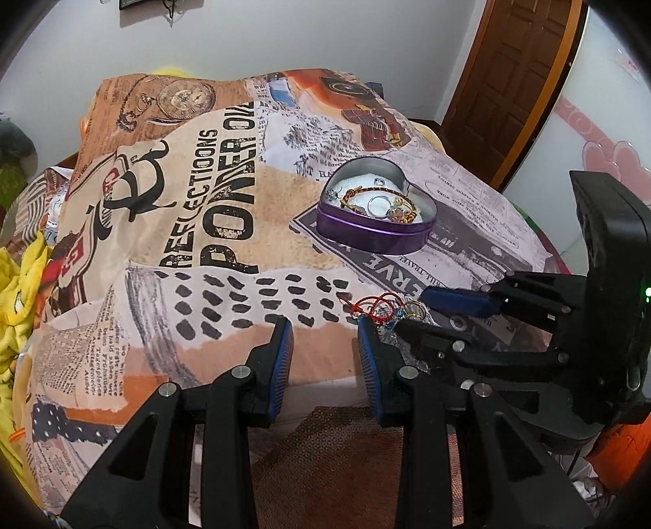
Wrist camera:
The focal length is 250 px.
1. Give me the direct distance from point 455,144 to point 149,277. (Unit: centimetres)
227.4 centimetres
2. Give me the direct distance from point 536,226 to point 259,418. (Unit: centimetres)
41.8 centimetres
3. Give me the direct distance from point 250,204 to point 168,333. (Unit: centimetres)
12.3 centimetres
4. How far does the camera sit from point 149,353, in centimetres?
9.2 centimetres
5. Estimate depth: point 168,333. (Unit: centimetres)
10.3 centimetres
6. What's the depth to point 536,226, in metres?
0.281 metres
